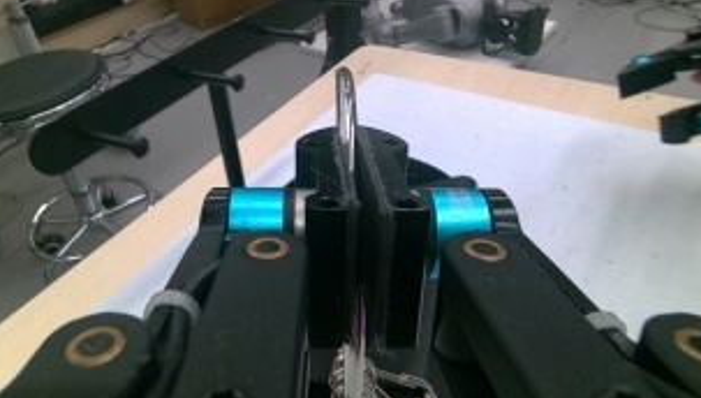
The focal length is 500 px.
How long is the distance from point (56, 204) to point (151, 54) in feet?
3.72

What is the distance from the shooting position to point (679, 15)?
7.367 ft

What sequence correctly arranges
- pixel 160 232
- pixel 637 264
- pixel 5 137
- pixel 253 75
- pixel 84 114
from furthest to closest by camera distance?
pixel 253 75
pixel 5 137
pixel 160 232
pixel 637 264
pixel 84 114

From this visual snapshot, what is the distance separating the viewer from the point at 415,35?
197.8cm

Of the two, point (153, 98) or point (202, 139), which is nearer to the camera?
point (153, 98)

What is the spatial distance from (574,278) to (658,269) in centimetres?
6.0

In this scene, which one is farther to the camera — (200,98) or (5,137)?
(200,98)

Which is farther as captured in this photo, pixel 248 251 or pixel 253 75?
pixel 253 75

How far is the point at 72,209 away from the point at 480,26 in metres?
1.58

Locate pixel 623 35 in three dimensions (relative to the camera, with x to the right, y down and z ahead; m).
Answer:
(1.117, -0.675, 2.126)

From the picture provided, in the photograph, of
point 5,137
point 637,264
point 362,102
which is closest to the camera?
point 637,264

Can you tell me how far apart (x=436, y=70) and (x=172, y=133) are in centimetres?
129.2

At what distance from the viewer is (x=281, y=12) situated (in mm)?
311

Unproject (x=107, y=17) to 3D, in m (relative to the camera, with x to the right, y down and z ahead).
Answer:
(-1.225, -0.916, 2.360)

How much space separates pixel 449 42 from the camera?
1.95 m

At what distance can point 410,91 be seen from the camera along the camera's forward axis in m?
0.60

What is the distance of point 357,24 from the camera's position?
1354 millimetres

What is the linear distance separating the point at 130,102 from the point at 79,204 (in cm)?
108.9

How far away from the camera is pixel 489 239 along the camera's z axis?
0.08 m

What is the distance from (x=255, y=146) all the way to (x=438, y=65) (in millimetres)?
287

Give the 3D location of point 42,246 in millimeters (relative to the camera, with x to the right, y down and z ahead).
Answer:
(-796, 124, 1231)

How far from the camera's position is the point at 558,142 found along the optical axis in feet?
1.65

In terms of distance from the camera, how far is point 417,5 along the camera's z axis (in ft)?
6.48
